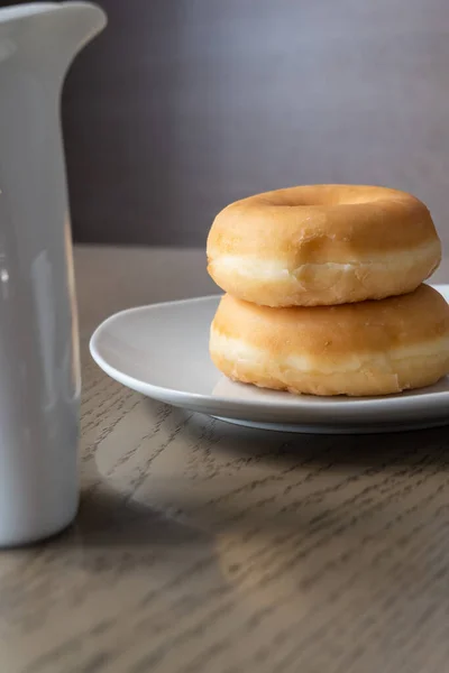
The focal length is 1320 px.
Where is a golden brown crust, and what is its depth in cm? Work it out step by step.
Pixel: (322, 246)
Edges: (208, 250), (437, 239)
Span in the image = √((437 - 208)² + (250 - 239)²) = 229 px
True span ≈ 9.0 cm
Depth = focal length × true span / span in the image = 1320 × 9.0 / 229 = 51.9 cm
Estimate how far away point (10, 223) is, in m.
0.40
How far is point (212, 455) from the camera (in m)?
0.49
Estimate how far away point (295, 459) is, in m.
0.49
